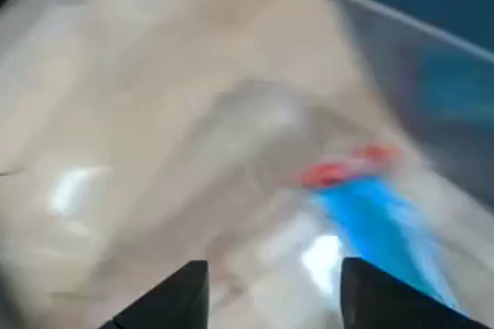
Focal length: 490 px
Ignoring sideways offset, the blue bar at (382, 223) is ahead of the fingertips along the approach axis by 0.09 m.
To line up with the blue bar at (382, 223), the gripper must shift right.
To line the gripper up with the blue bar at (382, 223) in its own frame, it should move 0.05 m to the right and 0.02 m down.
